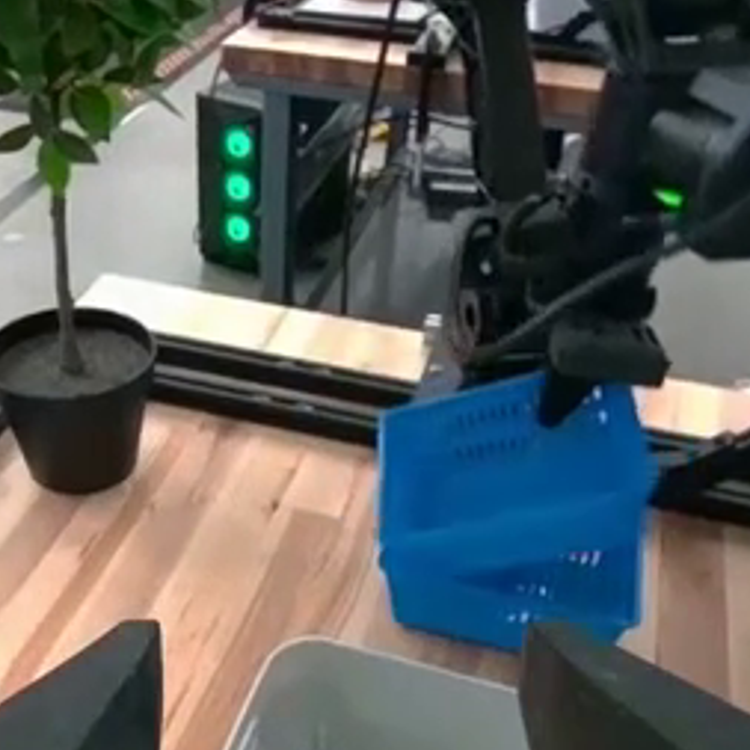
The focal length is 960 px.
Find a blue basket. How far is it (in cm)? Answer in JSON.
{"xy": [502, 481], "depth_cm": 58.5}
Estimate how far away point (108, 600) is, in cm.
63.1
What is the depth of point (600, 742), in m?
0.086
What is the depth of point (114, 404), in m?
0.655
